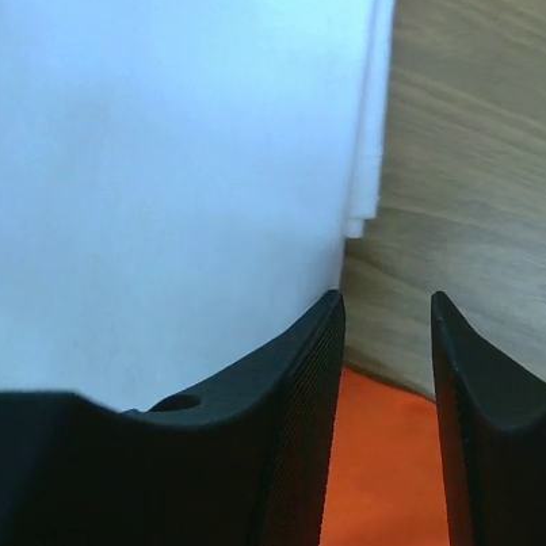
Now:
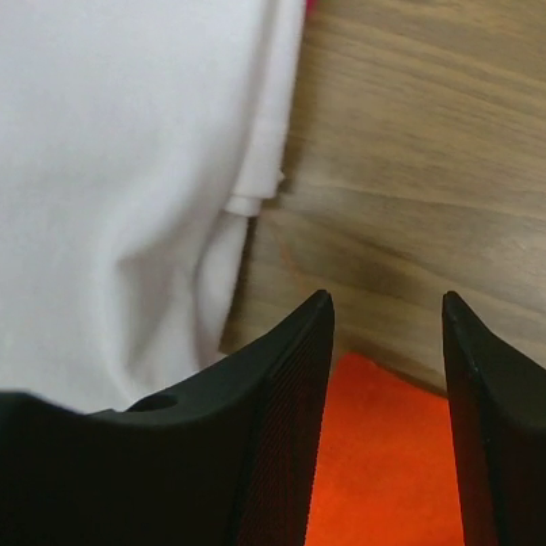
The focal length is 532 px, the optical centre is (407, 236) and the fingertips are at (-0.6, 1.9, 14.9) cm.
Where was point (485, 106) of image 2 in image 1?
[438, 122]
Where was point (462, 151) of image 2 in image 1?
[417, 161]
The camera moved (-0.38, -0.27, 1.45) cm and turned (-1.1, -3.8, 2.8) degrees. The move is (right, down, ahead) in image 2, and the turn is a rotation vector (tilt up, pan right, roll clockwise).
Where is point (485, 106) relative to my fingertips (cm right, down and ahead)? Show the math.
Same point in image 1: (438, 122)
Lens distortion: small
With the camera's turn undone = (438, 122) rotated by (1.1, 3.8, -2.8) degrees = (468, 108)
Parallax in x = 468 − 485 = -17 px
Pixels from centre = 468 − 407 = 61 px
Depth = (focal length × move right − pixels from centre × move ahead) / parallax = (532 × (-0.38) − 61 × 1.45) / (-17) = (-202.16 − 88.45) / (-17) = -290.61 / (-17) = 17.1 cm
Right of the camera = (x − centre x) × depth / focal length = (485 − 407) × 17.1 / 532 = 2.5 cm
Down from the camera = (y − centre y) × depth / focal length = (106 − 236) × 17.1 / 532 = -4.2 cm
From the fingertips = (right, down, depth) − fingertips = (2.5, -4.2, 17.1) − (-0.6, 1.9, 14.9) = (3.1, -6.1, 2.2) cm
Between the fingers? no
